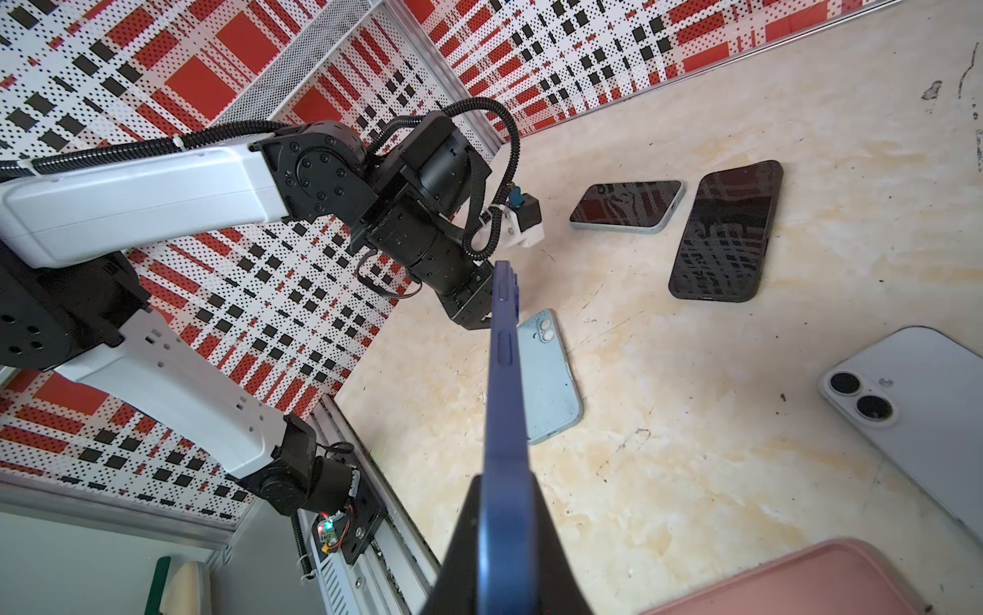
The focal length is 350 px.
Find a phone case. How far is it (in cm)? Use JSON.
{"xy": [554, 411], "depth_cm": 36.3}
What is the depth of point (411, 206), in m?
0.311
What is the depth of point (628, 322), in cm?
36.4
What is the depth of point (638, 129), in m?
0.548
